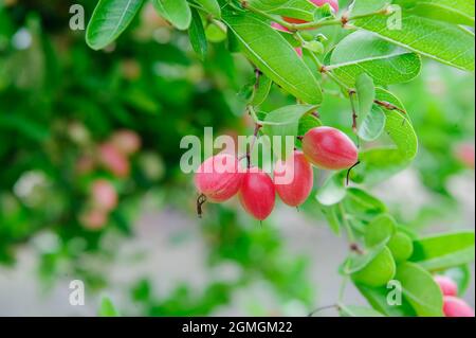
Input: Range to the green leaf located at [274, 56]? Report lengths in metres.
Output: 0.420
Input: Determine whether the cluster of berries located at [286, 174] is located at a distance greater than 0.9m from the camera. Answer yes or no.
Output: No.
Input: I'd like the distance from the camera to the red berry located at [329, 148]. Report lengths in metres.
Output: 0.416
